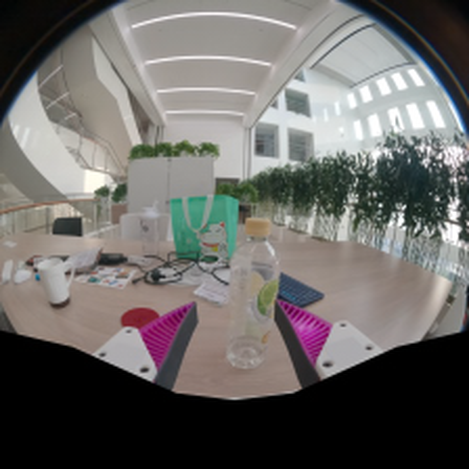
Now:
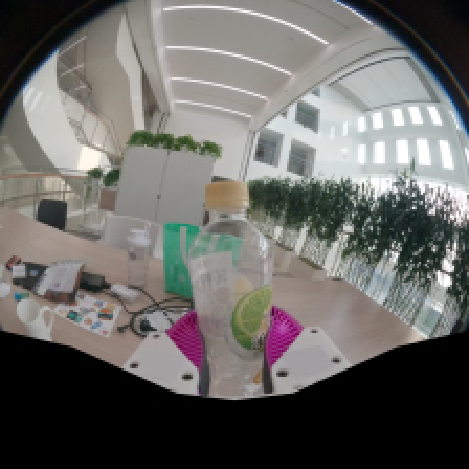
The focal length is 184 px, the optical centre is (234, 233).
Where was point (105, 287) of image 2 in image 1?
[123, 260]
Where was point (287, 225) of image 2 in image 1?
[296, 209]
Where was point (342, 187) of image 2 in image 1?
[339, 160]
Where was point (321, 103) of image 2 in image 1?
[308, 88]
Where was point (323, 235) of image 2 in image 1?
[330, 210]
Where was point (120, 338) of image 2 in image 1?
[133, 287]
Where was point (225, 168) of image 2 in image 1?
[227, 168]
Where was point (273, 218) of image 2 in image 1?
[281, 206]
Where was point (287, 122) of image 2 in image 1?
[280, 112]
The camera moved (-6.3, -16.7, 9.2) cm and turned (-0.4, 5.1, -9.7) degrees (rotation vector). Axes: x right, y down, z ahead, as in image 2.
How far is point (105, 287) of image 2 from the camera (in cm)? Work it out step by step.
Same point in image 1: (123, 260)
Lens distortion: too large to triangulate
Depth by eye ≈ 49.8 cm
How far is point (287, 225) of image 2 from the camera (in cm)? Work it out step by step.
Same point in image 1: (296, 209)
Lens distortion: small
Without the rotation = (296, 209) rotated by (0.4, -5.1, 9.7) degrees = (282, 218)
Shift in y = 218 − 225 = -7 px, too small to triangulate
Depth by eye ≈ 374.4 cm
